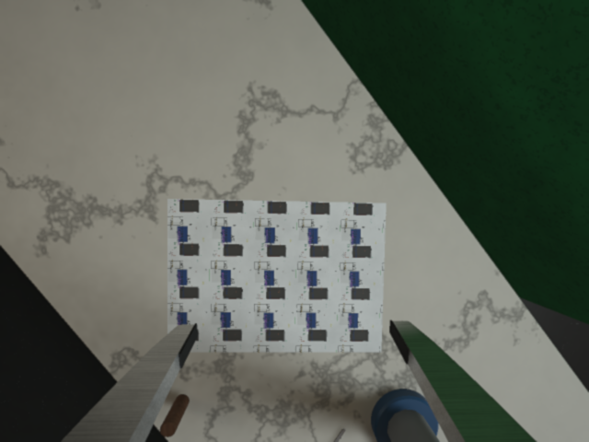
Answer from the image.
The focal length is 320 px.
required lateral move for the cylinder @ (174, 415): left
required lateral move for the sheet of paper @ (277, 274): left
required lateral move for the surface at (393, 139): right
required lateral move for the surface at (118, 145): left
